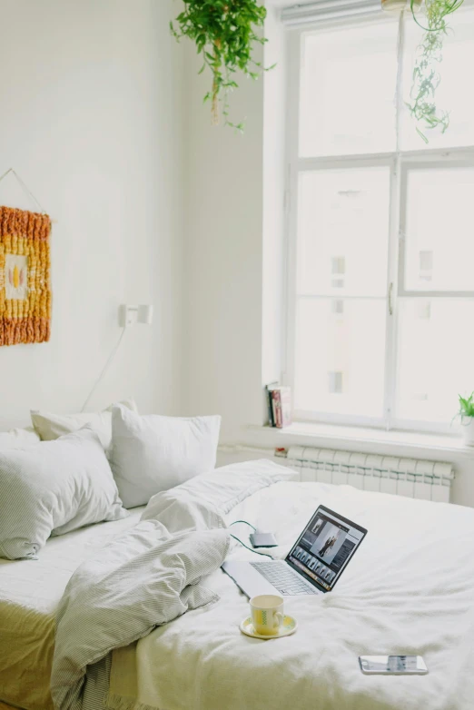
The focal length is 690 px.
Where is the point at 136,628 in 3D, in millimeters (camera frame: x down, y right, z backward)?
(646, -237, -1634)

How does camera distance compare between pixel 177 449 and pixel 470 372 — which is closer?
pixel 177 449

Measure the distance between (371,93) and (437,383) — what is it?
61.7 inches

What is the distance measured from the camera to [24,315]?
2688 millimetres

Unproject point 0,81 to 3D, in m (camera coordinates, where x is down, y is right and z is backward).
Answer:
(-1.00, -0.86, -2.53)

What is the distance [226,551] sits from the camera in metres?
1.98

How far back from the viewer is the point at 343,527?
6.59ft

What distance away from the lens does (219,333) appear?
379 centimetres

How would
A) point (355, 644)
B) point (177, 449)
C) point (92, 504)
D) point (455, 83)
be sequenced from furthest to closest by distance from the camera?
point (455, 83), point (177, 449), point (92, 504), point (355, 644)

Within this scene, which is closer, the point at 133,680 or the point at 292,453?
the point at 133,680

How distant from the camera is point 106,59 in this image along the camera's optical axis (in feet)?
10.2

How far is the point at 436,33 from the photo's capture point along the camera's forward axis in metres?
2.99

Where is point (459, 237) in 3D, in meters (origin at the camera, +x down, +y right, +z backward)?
(-0.59, 1.12, -3.49)

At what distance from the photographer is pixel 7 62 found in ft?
8.39

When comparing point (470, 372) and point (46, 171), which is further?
point (470, 372)

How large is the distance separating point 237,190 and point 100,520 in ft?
6.50

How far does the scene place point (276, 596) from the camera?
1707 millimetres

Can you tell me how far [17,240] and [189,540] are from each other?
1373 millimetres

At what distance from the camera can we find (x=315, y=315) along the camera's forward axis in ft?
12.7

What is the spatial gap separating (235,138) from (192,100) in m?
0.35

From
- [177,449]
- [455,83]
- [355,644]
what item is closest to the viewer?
[355,644]

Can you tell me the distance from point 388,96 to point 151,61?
1.24m

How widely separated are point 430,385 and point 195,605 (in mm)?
2161
